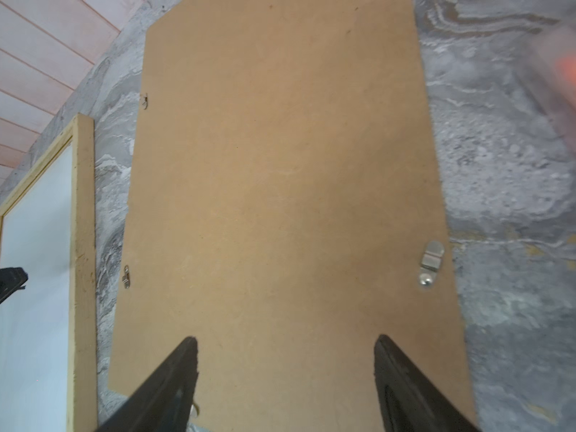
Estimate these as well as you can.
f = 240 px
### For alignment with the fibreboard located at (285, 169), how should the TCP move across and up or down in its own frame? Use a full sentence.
It's 2mm to the right and 33mm up in the gripper's frame.

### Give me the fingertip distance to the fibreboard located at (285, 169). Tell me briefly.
Distance from the fingertips to the fibreboard located at (285, 169): 119mm.

